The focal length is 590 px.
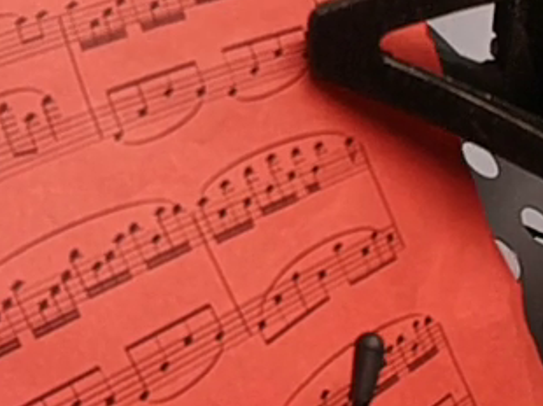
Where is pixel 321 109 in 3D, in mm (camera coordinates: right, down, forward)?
(10, -20, 125)

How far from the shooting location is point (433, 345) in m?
0.134

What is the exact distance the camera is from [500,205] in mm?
256

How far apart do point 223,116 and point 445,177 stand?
0.060 m

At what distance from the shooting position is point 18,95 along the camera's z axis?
0.096 meters

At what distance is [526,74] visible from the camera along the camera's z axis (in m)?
0.155

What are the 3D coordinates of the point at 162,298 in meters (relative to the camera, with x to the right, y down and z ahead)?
(-0.019, 0.016, 0.101)

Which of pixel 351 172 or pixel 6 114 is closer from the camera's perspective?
pixel 6 114

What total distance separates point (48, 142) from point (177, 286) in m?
0.034

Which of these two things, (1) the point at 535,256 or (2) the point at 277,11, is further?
(1) the point at 535,256

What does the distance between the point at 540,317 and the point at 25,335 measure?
197mm

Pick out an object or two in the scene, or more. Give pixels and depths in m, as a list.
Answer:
- red page [39, 240]: 0.093 m

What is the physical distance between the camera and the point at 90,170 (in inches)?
3.88

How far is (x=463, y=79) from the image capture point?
16.1cm

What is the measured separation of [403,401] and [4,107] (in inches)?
4.10

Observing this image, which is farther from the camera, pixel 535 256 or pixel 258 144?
pixel 535 256

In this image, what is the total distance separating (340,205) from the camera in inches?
4.87

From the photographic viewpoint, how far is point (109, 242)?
0.322 ft
